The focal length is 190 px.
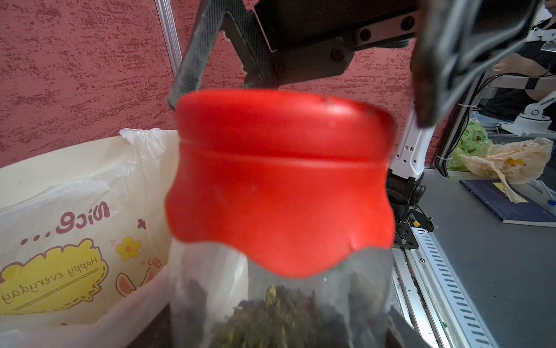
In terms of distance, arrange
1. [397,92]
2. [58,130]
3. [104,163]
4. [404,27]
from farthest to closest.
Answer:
[397,92] > [58,130] > [104,163] > [404,27]

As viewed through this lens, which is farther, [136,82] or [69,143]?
[136,82]

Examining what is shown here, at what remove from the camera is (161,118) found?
721 millimetres

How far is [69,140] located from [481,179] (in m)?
1.231

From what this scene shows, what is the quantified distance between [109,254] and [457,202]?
0.855 meters

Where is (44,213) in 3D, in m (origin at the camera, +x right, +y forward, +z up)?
(-0.246, 0.206, -0.041)

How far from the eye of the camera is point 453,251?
0.461m

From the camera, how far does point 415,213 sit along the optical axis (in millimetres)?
551

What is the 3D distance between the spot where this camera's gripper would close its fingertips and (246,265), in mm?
61

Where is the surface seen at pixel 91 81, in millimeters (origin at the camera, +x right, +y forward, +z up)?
(-458, 483, 211)

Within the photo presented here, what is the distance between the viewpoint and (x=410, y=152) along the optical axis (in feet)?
1.297

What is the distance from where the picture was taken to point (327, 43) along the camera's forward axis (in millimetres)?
114

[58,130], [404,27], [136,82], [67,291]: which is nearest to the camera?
[404,27]

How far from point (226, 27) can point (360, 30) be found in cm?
7.5

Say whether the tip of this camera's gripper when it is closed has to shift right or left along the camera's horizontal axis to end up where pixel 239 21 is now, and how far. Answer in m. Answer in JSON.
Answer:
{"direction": "left", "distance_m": 0.021}

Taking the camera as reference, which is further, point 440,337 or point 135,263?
point 440,337

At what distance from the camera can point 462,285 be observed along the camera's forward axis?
39.5cm

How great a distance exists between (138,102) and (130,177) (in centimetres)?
46.4

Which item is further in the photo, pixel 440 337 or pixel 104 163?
pixel 440 337

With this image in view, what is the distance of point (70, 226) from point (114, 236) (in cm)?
6.1

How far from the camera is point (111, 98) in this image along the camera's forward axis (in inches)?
21.04

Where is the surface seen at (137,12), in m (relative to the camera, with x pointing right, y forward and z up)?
(-0.422, 0.593, 0.456)

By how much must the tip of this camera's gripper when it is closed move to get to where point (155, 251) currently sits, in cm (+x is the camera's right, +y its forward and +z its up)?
(-20.6, 23.7, -7.6)

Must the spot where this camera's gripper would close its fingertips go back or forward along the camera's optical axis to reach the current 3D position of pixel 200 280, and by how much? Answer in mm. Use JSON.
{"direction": "back", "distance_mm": 51}

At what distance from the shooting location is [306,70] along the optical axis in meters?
0.130

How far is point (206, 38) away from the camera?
0.096 m

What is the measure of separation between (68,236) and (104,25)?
0.546m
